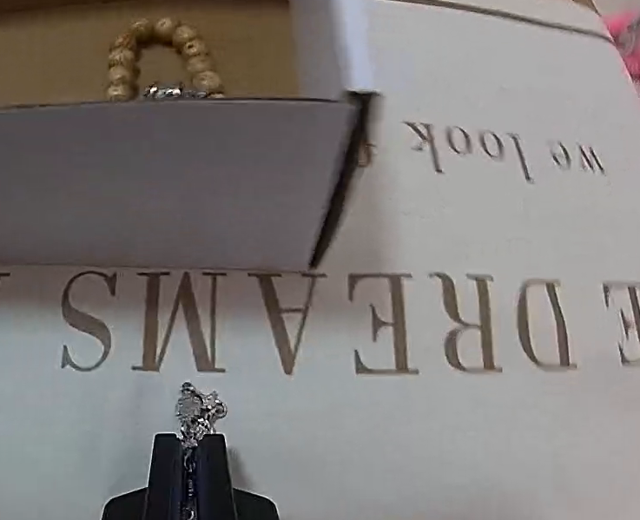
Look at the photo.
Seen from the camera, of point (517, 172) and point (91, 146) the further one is point (517, 172).
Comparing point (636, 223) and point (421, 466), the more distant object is point (636, 223).
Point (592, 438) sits 142 millimeters from the camera.
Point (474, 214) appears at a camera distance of 165 millimeters.
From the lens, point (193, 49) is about 166 millimeters away.
